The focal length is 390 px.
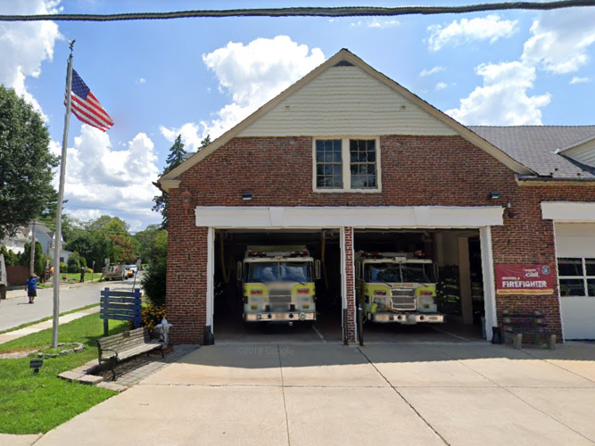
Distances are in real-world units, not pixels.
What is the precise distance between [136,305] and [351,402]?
23.5 feet

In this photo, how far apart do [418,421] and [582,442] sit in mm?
1956

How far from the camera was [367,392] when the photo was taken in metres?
6.88

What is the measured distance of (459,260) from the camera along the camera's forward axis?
15.0m

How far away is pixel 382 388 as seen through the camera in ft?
23.3

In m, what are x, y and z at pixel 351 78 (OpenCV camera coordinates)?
(1.58, -4.30, 11.76)

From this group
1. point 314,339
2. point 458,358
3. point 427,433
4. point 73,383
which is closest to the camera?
point 427,433

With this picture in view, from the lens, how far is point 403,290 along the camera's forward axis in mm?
12270

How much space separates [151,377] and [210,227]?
445cm

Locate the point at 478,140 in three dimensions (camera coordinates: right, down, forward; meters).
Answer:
(5.24, -2.40, 11.65)

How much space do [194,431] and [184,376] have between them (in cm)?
262

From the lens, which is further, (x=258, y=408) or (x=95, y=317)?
(x=95, y=317)

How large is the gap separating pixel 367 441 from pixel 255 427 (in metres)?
1.49

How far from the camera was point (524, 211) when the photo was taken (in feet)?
38.2

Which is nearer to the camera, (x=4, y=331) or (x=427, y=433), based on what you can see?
(x=427, y=433)

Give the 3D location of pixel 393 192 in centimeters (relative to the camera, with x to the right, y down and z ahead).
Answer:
(276, -89, 1142)

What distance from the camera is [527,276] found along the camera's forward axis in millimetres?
11370

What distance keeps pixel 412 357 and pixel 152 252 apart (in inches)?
373

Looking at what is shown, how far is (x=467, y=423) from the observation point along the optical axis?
566 centimetres

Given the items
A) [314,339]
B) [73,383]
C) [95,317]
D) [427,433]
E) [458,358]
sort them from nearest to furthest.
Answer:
1. [427,433]
2. [73,383]
3. [458,358]
4. [314,339]
5. [95,317]

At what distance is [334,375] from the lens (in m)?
7.84

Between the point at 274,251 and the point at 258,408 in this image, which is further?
the point at 274,251

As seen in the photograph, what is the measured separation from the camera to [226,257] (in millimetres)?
18484
